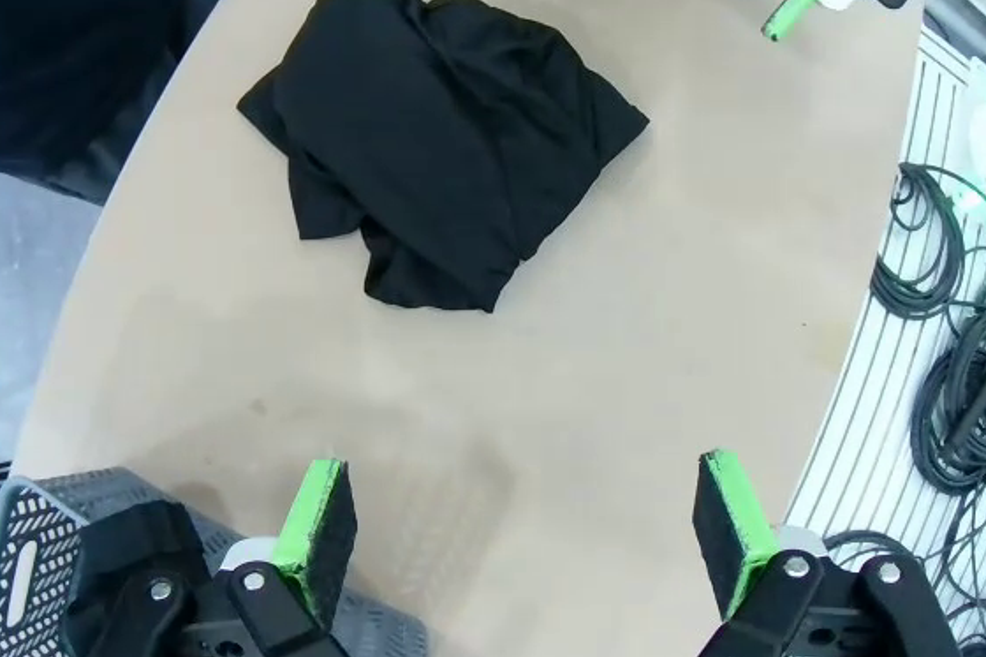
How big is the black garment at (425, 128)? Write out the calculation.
True size ≈ 20.0 cm
Edges: (337, 235), (518, 18)
Size in pixels = √((518 − 337)² + (235 − 18)²) = 283 px
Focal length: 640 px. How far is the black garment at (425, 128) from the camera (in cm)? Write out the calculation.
Depth = focal length × true size / size in pixels = 640 × 20.0 / 283 = 45.2 cm
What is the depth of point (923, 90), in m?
0.679
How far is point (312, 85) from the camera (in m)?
0.417
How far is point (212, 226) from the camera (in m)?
0.443
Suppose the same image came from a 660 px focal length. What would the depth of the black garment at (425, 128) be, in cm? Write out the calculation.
Depth = focal length × true size / size in pixels = 660 × 20.0 / 283 = 46.6 cm
